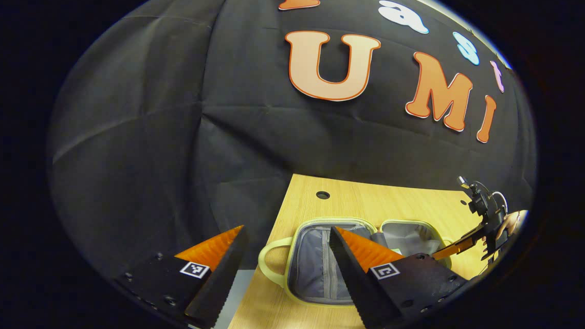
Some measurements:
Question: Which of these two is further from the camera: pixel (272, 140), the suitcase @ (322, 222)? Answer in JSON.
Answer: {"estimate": "pixel (272, 140)"}

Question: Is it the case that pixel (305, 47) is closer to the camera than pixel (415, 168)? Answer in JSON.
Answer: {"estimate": true}

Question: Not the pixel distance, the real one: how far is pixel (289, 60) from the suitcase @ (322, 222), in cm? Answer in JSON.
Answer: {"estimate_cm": 63.5}

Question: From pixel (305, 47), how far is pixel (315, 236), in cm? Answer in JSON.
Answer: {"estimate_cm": 70.0}

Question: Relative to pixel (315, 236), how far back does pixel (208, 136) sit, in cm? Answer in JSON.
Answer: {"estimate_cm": 24.3}

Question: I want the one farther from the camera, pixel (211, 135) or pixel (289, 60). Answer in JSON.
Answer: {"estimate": "pixel (211, 135)"}

